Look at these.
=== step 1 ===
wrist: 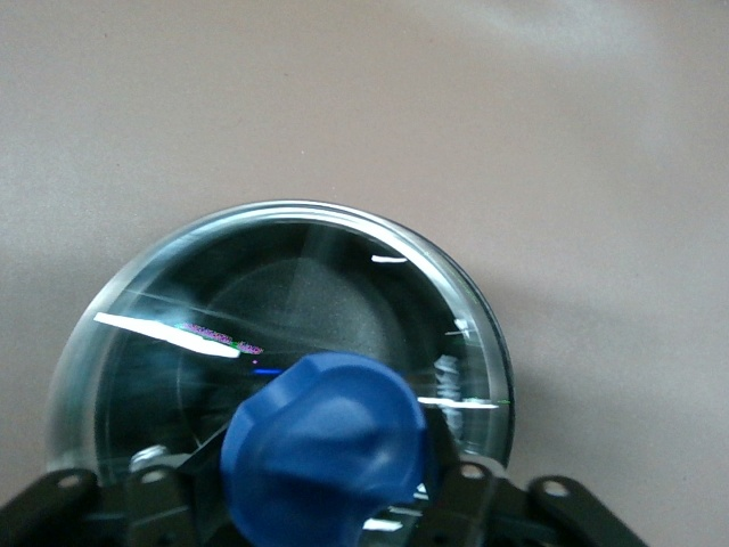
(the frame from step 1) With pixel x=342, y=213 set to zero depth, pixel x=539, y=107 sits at 10.2 centimeters.
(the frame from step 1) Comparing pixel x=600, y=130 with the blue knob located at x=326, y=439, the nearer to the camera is the blue knob located at x=326, y=439.
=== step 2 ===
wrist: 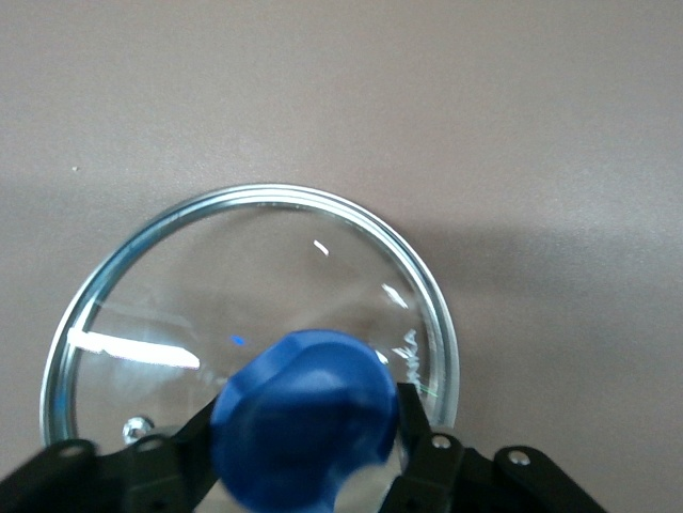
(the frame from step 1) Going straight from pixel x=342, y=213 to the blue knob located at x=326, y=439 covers 10.3 centimeters.
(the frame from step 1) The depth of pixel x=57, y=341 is 23.9 centimeters.
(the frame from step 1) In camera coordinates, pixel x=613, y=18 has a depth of 31.4 centimeters.
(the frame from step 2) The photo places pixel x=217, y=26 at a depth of 19.8 centimeters.
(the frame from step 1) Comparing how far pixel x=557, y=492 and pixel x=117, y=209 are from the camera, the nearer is pixel x=557, y=492.
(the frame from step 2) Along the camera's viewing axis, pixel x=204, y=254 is 20.4 centimeters out.
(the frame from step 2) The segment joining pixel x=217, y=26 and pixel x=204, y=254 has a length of 11.0 centimeters.
